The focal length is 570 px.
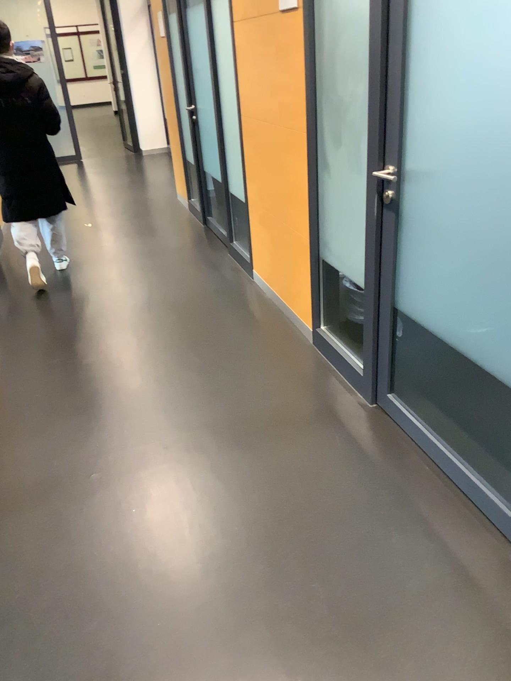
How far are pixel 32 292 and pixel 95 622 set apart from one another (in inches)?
110

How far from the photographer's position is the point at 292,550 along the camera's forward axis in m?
1.81

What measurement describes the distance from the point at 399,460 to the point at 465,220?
0.96 m

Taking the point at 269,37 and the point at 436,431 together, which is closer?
the point at 436,431

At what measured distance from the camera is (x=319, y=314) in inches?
117

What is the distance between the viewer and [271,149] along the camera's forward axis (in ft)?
10.0

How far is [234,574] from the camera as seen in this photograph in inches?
68.6

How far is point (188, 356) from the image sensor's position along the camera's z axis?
3.03m

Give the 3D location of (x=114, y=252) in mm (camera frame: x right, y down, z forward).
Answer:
(-1155, -664, 4664)

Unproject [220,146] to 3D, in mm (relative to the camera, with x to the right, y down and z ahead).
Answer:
(-242, -1350, 4082)

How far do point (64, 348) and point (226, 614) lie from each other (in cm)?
202

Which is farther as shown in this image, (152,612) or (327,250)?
(327,250)

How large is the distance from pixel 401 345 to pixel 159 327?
1409 mm

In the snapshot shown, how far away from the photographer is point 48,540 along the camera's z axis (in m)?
1.93

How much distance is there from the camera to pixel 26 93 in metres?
3.68

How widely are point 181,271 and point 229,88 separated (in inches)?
51.6

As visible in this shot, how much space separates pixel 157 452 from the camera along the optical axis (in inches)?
91.2

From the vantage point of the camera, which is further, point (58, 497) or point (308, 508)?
point (58, 497)

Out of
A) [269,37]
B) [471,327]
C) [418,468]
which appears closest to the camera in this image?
[471,327]

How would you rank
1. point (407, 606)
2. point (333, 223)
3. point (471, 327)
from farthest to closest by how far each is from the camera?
point (333, 223) > point (471, 327) > point (407, 606)

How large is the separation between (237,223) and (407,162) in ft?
7.34

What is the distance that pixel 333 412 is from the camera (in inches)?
97.4

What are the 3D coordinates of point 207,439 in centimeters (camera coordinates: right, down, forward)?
(-20, 45, 238)
